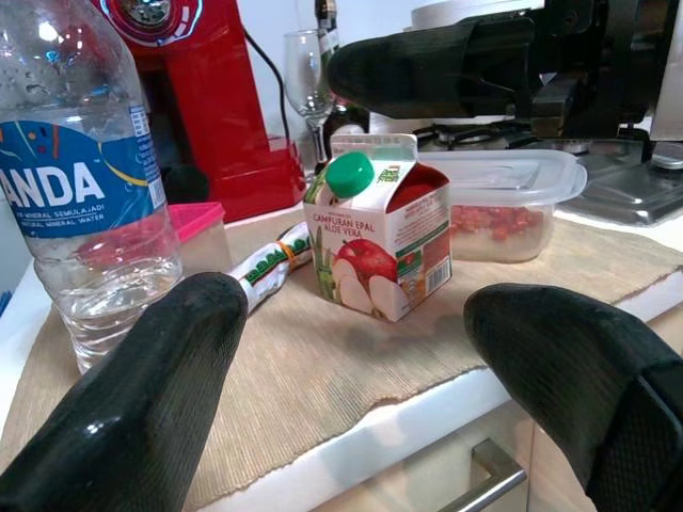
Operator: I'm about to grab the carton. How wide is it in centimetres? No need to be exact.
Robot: approximately 9 centimetres
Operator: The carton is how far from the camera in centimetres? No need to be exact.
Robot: approximately 25 centimetres
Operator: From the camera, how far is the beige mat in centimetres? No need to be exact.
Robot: approximately 25 centimetres
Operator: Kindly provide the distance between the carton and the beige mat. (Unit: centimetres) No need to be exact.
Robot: approximately 7 centimetres
